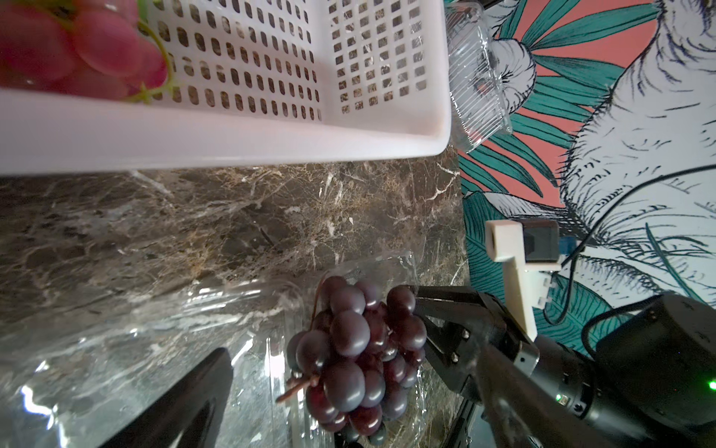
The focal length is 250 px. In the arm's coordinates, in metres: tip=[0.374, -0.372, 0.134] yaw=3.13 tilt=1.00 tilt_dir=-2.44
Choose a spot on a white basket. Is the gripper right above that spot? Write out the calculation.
White basket: pixel (354, 100)
Spot straight below the gripper: (223, 312)
Gap right in the image ≈ 0.089 m
Gap up in the image ≈ 0.165 m
Image right, in the arm's axes = (cos(yaw), sin(yaw)) = (cos(3.13), sin(3.13)) = (-1.000, 0.012)
Image up, in the arm's axes = (-sin(yaw), cos(yaw)) = (-0.012, -1.000)
Move = gap right · image right + gap up · image up = 0.089 · (-1.000, 0.012) + 0.165 · (-0.012, -1.000) = (-0.091, -0.164) m
Goal = tip + move = (0.374, -0.372) + (-0.091, -0.164) = (0.283, -0.536) m
Length of the move = √((-0.091)² + (-0.164)²) = 0.188 m
Lined up (within 0.02 m)? 0.188 ≥ 0.02, so no
